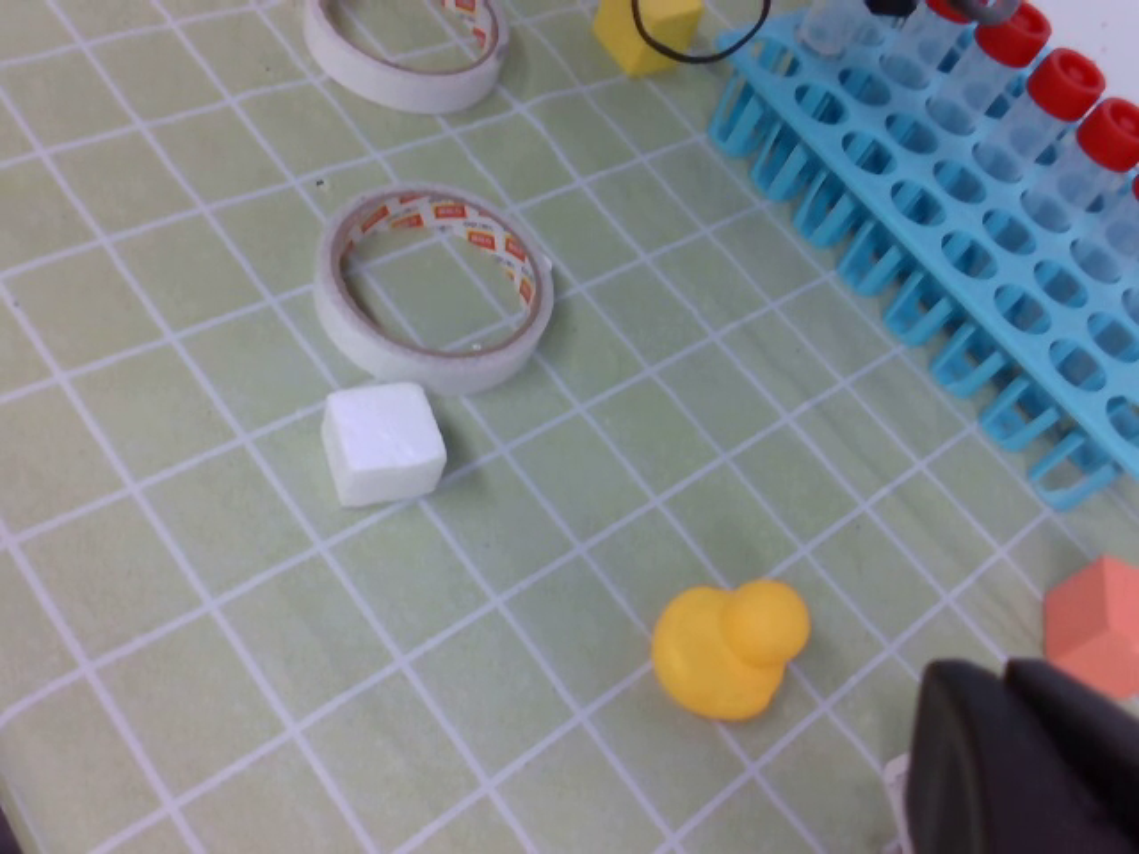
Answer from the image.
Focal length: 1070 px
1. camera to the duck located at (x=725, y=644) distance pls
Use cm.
around 37 cm
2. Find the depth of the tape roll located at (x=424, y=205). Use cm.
around 45 cm
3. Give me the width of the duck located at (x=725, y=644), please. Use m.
around 0.05 m
